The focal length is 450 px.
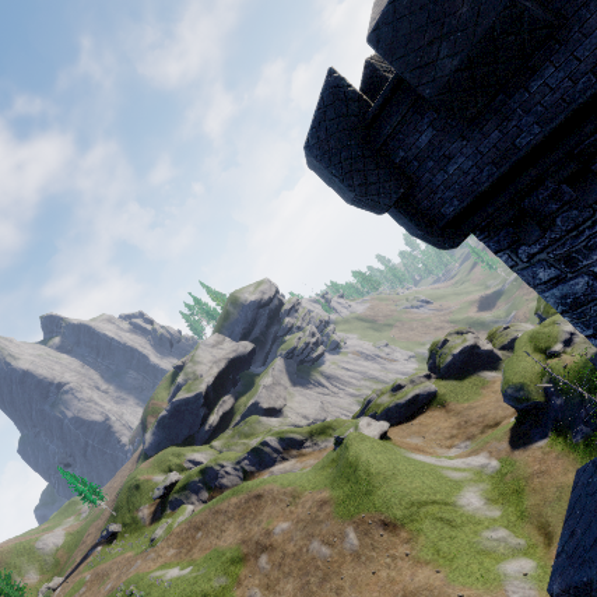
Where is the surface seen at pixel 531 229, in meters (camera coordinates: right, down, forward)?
(3.74, -1.03, 7.79)

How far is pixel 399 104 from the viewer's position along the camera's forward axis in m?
7.39

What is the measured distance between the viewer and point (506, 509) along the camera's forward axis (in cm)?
2550

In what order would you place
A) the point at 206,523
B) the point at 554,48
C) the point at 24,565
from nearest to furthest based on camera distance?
the point at 554,48 < the point at 206,523 < the point at 24,565

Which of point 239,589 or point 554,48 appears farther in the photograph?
point 239,589

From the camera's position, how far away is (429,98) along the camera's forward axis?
261 inches

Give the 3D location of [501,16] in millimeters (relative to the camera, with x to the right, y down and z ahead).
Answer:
(2271, -3158, 5778)

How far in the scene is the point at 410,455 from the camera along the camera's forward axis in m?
34.4

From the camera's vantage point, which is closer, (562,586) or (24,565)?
(562,586)

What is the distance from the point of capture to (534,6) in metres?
5.75

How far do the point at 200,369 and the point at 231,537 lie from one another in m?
43.8

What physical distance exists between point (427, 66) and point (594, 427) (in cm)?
2454

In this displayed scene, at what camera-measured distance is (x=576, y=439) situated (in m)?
25.4

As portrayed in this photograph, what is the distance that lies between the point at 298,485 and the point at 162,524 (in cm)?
1936

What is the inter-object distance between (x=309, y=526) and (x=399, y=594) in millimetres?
9909

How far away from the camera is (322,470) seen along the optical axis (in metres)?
36.6

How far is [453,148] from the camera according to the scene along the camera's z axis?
24.2 feet

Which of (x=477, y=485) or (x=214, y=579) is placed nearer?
(x=477, y=485)

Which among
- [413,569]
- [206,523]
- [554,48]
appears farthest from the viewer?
[206,523]

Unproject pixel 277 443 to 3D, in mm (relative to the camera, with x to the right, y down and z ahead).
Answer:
(-2571, 16950, 49717)

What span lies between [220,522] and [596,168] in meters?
40.5

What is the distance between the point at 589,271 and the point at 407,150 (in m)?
3.58

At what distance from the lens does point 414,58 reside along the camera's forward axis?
6.45 m
